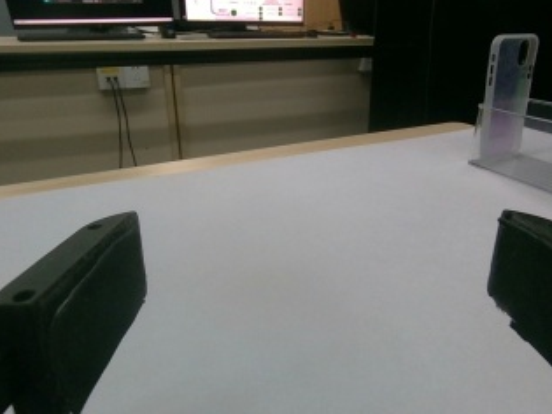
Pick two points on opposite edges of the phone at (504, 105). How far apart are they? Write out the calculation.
Actual size ≈ 13.9 cm
Edge pixels: (496, 155), (516, 34)
Apparent size = √((516 − 496)² + (155 − 34)²) = 123 px
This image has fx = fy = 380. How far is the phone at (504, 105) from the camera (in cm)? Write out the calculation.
Depth = focal length × actual size / apparent size = 380 × 13.9 / 123 = 42.9 cm
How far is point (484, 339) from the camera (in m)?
0.218
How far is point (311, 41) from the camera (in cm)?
142.0
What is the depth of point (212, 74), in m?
1.503
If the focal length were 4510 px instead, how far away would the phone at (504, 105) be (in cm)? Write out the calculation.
Depth = focal length × actual size / apparent size = 4510 × 13.9 / 123 = 509.7 cm
